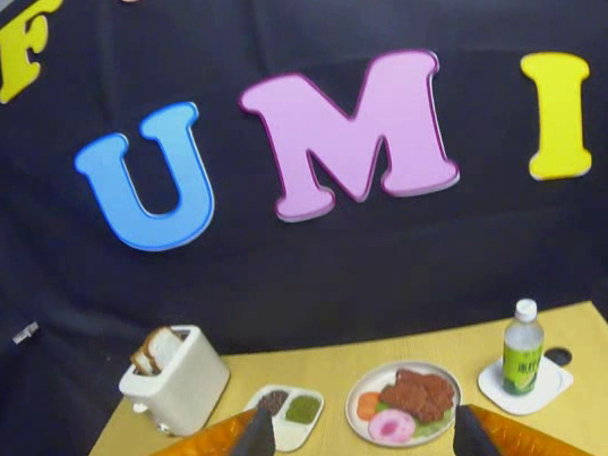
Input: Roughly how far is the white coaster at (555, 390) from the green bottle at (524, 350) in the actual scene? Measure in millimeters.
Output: Best guess: 144 millimeters.
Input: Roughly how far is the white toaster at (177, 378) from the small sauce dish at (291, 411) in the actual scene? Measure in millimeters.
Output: Best guess: 227 millimeters.
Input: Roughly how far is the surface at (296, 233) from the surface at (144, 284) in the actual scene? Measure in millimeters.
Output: Best guess: 412 millimeters.
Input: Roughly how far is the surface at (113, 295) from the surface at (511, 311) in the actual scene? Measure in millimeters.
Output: Best guess: 1000 millimeters.
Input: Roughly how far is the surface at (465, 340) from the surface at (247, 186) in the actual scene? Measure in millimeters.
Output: Best guess: 563 millimeters.
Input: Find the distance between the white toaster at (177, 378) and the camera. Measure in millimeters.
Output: I'd say 615 millimeters.
